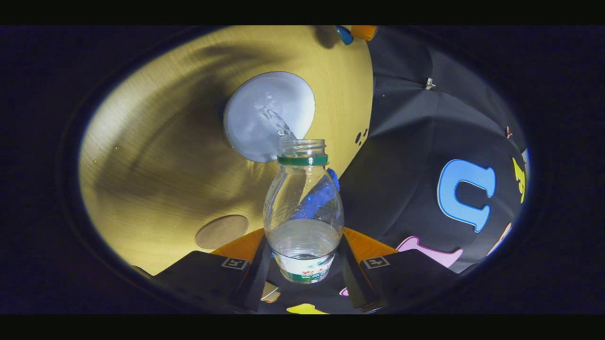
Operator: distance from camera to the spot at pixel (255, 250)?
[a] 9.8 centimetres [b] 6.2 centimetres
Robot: a
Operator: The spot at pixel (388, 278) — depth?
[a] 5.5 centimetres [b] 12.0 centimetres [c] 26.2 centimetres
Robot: a
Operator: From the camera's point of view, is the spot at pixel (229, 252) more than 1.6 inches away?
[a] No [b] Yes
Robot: b
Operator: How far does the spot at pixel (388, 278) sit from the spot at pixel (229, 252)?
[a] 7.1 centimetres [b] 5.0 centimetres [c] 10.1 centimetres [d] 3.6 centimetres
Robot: c
